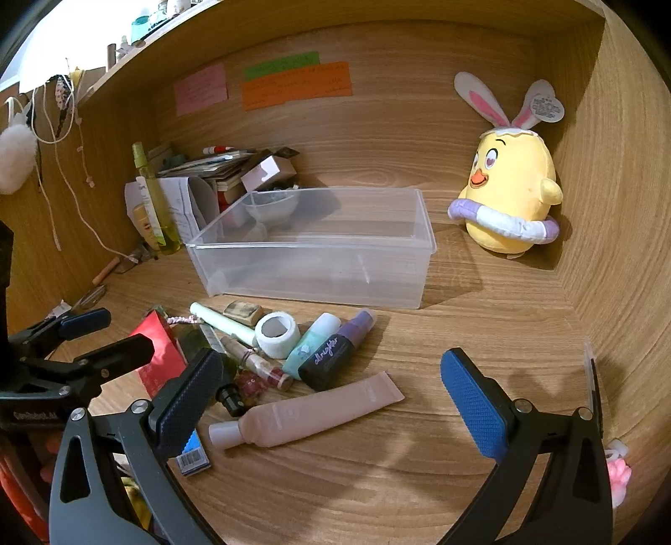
Q: Along the image's horizontal, which way should someone push the yellow chick plush to move it toward the white tape roll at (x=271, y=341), right or left? Return JSON.
A: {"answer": "left"}
Q: If the image were mirrored left to right before planning, on which side, right or left, would the yellow chick plush appear? Return JSON.
A: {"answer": "left"}
Q: Using a depth slice that isolates whichever of the yellow chick plush and the pale pink tube is nearer, would the slice contain the pale pink tube? Return JSON.
A: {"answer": "yes"}
